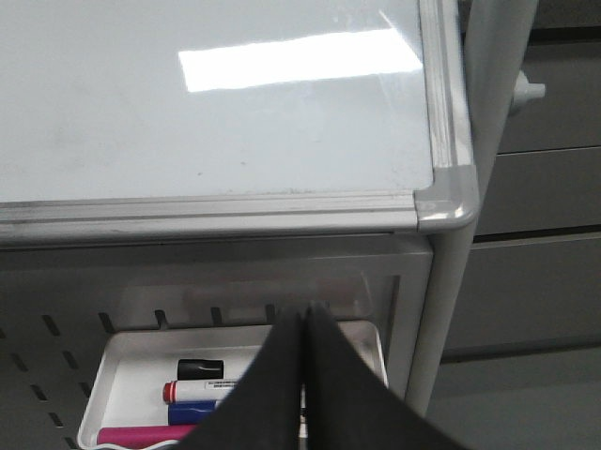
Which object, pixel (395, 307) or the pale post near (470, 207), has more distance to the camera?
pixel (395, 307)

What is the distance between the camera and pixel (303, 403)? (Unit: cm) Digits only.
10.1

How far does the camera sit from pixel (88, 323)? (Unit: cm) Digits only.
33.9

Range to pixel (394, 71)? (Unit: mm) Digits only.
243

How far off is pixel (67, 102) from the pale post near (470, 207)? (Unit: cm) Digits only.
21.1

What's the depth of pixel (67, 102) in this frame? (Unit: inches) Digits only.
9.4

